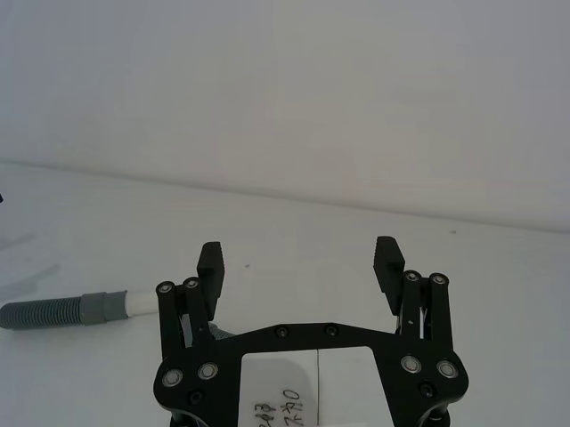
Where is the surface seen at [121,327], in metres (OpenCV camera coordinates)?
(-0.149, 0.104, 0.314)

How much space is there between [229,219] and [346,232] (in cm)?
15.2

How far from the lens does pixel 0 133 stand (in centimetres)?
52.7

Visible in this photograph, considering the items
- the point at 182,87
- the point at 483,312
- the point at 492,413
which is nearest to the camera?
the point at 492,413

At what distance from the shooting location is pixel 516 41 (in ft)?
1.14

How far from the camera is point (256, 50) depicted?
40.0 centimetres

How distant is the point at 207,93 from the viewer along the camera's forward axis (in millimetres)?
443

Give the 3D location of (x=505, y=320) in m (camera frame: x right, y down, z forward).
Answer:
(0.211, 0.104, 0.334)

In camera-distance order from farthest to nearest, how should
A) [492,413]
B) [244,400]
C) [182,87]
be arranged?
[182,87]
[492,413]
[244,400]

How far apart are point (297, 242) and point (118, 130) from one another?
304 millimetres

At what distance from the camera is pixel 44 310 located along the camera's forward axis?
292 mm

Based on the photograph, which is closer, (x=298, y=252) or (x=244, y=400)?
(x=244, y=400)

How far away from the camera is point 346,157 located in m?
0.45

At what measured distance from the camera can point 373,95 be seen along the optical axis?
1.308 ft

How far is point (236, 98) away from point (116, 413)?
35.0cm

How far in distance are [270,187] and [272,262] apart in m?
0.14

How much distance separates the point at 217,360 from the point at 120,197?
0.44 metres

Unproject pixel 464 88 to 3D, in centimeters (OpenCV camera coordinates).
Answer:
(19.2, -13.5, 37.6)

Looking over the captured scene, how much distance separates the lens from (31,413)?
9.91 inches

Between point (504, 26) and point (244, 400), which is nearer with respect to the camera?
point (244, 400)

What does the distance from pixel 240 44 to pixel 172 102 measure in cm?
12.4

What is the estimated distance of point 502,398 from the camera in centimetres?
27.4

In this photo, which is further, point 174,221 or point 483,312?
point 174,221
